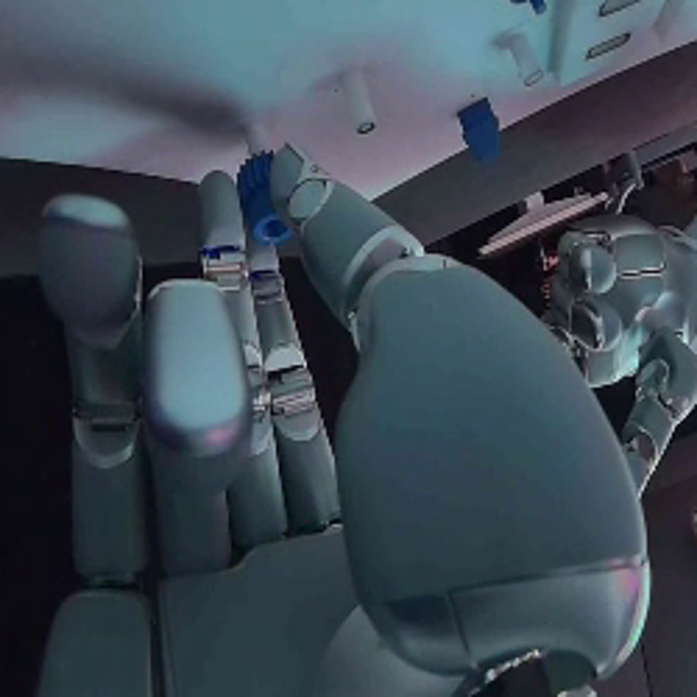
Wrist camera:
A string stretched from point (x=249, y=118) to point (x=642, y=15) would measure 19.7 centimeters.
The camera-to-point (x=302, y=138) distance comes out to 15.9 centimeters.
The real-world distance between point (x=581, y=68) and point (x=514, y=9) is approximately 9.2 centimeters.
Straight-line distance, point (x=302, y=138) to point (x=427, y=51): 6.3 centimeters.
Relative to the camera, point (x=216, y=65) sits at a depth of 9.6 centimeters.
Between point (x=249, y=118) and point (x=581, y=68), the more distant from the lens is point (x=581, y=68).
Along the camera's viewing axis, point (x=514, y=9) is 11.4 centimeters out.
